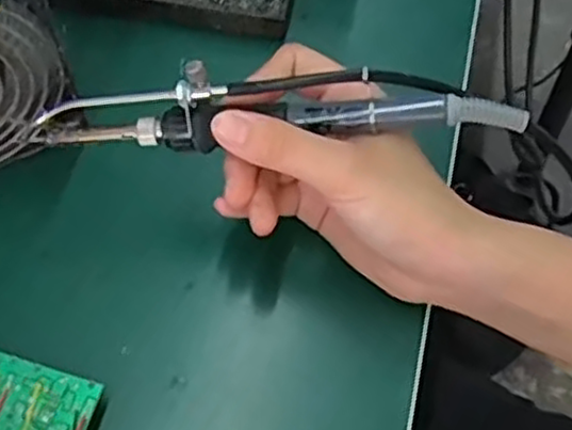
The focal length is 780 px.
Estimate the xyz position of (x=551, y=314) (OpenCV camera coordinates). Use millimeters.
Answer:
(111, 41, 330)

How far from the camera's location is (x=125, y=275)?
13.73 inches

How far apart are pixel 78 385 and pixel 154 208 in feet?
0.288

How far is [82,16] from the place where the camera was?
42.5 cm

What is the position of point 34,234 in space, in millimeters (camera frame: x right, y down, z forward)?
(-117, 9, 360)

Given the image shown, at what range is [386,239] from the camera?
310 millimetres

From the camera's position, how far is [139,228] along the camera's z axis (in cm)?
35.9

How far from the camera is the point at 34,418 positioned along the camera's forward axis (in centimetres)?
31.0

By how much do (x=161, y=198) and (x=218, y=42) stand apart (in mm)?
114

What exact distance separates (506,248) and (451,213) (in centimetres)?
2.7

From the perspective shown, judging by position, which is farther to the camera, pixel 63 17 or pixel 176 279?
pixel 63 17

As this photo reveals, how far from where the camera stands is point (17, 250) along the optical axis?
1.166 feet

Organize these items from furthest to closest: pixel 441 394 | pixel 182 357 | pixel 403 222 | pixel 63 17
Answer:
pixel 441 394, pixel 63 17, pixel 182 357, pixel 403 222

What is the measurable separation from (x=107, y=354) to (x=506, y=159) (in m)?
0.952

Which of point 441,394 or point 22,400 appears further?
point 441,394

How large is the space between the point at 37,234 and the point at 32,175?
35mm

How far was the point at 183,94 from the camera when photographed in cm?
31.2

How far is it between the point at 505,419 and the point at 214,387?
26.1 centimetres

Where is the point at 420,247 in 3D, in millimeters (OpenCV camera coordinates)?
(53, 13, 309)

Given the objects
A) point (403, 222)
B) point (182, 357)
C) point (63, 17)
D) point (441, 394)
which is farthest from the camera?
point (441, 394)

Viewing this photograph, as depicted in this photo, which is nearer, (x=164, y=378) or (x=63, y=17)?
(x=164, y=378)

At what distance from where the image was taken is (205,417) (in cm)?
32.7

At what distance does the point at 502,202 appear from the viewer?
119.8cm
